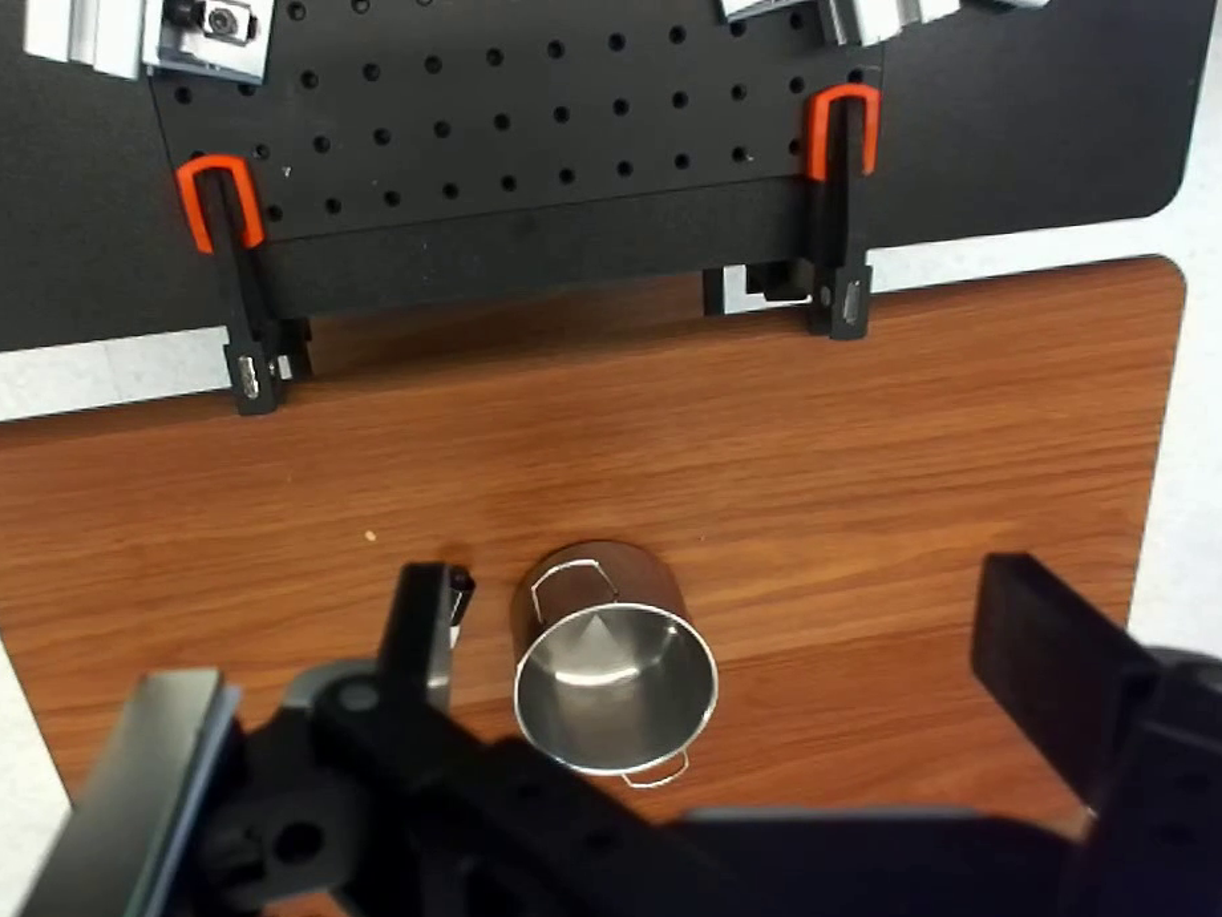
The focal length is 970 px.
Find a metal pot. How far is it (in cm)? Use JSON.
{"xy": [616, 679], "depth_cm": 51.4}
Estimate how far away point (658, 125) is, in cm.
42.1
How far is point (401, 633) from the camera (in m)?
0.134
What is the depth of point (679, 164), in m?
0.435
